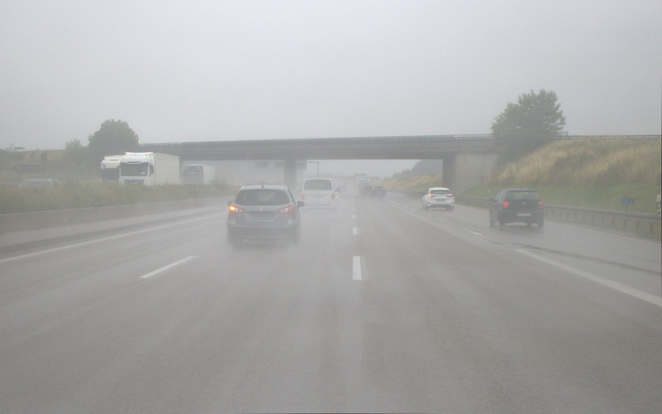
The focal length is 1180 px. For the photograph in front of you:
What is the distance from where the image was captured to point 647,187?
5916 cm

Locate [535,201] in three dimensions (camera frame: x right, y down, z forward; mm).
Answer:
(7402, -31, 42309)

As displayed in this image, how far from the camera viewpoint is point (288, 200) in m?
27.0

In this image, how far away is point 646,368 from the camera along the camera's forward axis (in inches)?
385

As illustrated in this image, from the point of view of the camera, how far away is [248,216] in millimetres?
26936

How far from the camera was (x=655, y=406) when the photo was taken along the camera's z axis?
8126 millimetres

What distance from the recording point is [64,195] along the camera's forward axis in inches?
1358

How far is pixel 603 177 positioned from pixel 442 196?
33.2ft

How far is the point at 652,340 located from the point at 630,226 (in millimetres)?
35328

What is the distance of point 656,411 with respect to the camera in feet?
26.2

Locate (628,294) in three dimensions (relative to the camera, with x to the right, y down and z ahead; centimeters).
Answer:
(416, 126, 1639)

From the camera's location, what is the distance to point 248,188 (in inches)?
1063

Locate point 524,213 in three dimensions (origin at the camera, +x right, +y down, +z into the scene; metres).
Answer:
(7.02, 0.39, 42.27)

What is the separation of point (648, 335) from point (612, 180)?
191 feet

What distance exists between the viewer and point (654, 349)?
36.0 ft
